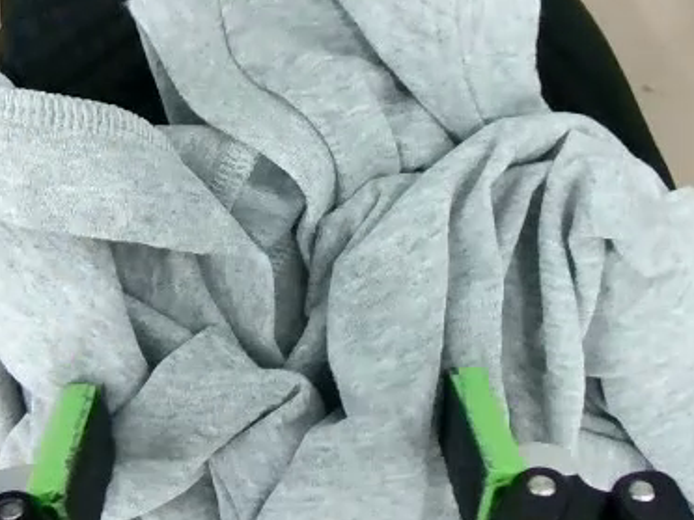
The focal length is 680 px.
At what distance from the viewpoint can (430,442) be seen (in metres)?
0.152

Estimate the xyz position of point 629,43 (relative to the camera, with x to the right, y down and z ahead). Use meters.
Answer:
(0.100, -0.072, 0.214)

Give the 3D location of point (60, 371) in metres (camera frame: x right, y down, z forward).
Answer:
(-0.060, 0.025, 0.135)

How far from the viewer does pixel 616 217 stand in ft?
0.501

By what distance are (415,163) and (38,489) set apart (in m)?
0.109

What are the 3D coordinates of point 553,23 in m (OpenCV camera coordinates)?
(0.057, -0.062, 0.170)

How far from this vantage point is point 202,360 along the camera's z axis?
14.4cm

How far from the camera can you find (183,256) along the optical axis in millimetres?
145

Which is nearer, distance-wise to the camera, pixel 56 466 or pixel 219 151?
pixel 56 466

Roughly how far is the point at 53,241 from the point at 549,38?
0.135m

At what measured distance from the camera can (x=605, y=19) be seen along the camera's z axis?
21.2cm

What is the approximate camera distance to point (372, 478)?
0.149 metres

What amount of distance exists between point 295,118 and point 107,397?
7.4 centimetres

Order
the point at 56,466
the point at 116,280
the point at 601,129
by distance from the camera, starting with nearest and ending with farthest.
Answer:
the point at 56,466 < the point at 116,280 < the point at 601,129

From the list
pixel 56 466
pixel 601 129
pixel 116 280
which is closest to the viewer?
pixel 56 466

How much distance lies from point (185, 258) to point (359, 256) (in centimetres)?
3.8

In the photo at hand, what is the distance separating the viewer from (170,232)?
0.133 meters

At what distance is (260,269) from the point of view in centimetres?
14.7

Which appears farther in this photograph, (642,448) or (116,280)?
(642,448)

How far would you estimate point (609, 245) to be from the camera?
157mm

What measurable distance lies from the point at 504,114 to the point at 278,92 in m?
0.054

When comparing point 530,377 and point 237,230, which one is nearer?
point 237,230

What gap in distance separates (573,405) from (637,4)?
0.141 metres
